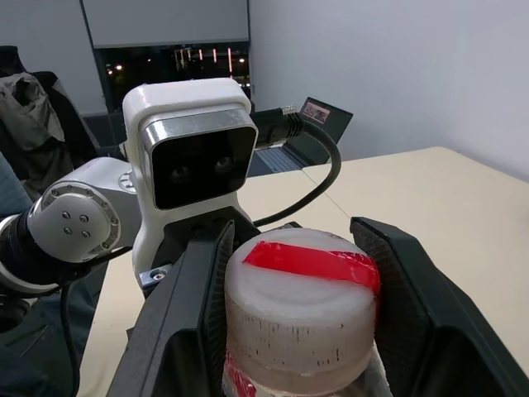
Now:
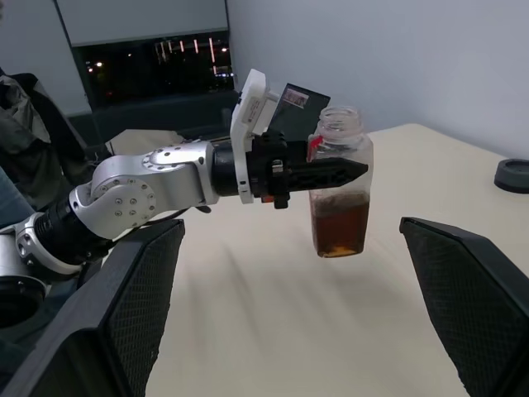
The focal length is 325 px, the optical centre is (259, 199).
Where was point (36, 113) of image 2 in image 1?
[53, 111]
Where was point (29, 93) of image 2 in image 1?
[47, 91]
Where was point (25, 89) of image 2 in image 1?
[44, 87]
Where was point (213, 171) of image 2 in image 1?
moved
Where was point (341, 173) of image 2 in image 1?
moved
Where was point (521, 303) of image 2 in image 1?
on the gripper
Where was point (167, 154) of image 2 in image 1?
moved
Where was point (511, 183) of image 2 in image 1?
out of view
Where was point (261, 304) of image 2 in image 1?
hidden
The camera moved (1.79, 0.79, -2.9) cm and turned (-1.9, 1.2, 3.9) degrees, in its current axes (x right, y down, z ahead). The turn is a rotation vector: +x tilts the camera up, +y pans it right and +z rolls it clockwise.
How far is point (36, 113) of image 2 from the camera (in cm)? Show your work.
In image 1: (53, 111)
Lens distortion: small
Without the rotation = (53, 111) rotated by (1.9, -1.2, -3.9) degrees = (35, 113)
Parallax in x = 35 - 36 = -1 px, too small to triangulate
Estimated depth ≈ 111.7 cm
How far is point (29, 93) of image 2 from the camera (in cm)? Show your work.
In image 1: (47, 91)
Lens distortion: small
Without the rotation = (47, 91) rotated by (1.9, -1.2, -3.9) degrees = (27, 93)
Parallax in x = 27 - 29 = -2 px, too small to triangulate
Estimated depth ≈ 112.8 cm
